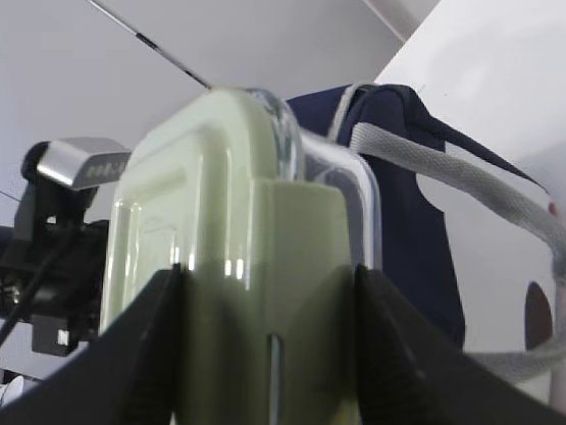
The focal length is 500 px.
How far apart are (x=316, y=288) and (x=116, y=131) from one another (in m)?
0.981

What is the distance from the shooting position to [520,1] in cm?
54.2

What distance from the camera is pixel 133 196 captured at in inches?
6.35

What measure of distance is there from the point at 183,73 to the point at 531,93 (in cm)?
70.9

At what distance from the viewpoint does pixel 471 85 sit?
1.759 feet

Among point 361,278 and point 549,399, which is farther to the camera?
point 549,399

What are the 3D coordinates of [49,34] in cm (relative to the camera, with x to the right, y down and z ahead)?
(-42.4, -32.4, 89.4)

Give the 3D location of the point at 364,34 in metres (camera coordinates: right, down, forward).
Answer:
(0.182, -0.398, 1.108)

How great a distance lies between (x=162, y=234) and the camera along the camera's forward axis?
0.445 feet

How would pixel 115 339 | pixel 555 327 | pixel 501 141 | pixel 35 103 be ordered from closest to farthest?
pixel 115 339 < pixel 555 327 < pixel 501 141 < pixel 35 103

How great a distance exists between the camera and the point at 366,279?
0.350ft

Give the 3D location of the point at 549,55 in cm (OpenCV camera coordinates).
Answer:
(25.4, -15.0, 48.2)

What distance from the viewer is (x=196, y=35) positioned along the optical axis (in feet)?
3.229

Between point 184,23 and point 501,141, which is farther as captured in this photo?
point 184,23

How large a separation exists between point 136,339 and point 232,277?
2.4 centimetres

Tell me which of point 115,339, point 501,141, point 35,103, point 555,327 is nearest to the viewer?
point 115,339

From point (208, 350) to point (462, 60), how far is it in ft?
1.800

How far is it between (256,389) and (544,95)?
46.6 cm

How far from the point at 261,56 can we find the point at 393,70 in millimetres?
457

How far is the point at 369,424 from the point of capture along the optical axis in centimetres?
9.9

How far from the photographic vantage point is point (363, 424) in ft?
0.343

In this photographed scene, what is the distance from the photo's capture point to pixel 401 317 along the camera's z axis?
9.2 centimetres

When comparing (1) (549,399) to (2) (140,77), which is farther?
(2) (140,77)
